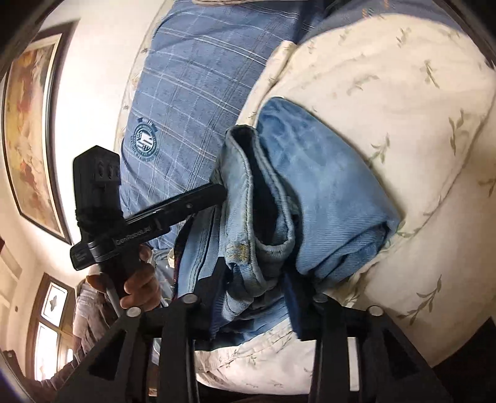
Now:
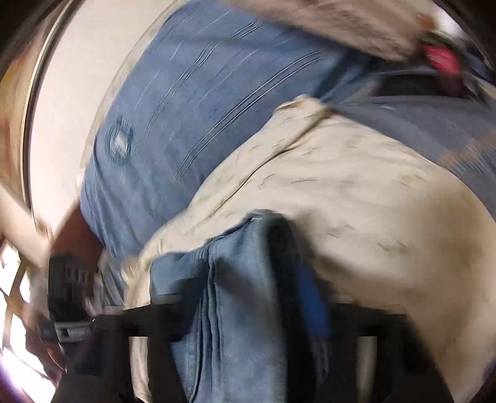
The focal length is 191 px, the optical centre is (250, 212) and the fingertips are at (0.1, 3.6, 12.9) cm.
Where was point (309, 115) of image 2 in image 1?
[285, 51]
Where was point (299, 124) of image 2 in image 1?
[281, 58]
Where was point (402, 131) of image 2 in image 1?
[336, 21]
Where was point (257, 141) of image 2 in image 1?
[257, 84]
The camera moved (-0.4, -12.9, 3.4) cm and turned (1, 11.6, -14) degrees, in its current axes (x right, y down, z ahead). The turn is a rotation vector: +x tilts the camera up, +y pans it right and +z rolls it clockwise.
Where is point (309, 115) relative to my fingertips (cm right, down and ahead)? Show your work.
Same point in image 1: (285, 51)
Lens distortion: too large to triangulate
Estimated depth ≈ 22.2 cm
Right of the camera ≈ 7.9 cm
Down from the camera ≈ -12.8 cm
Offset = (right, down, depth) - fingertips = (7.9, -12.8, 22.2) - (0.1, 3.6, 12.9) = (7.8, -16.4, 9.3) cm
Would the fingertips close on that exact spot? no
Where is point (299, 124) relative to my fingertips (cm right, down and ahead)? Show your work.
Same point in image 1: (281, 58)
Lens distortion: too large to triangulate
Estimated depth ≈ 23.1 cm
Right of the camera ≈ 6.6 cm
Down from the camera ≈ -11.8 cm
Offset = (right, down, depth) - fingertips = (6.6, -11.8, 23.1) - (0.1, 3.6, 12.9) = (6.5, -15.4, 10.2) cm
Would the fingertips close on that exact spot? no
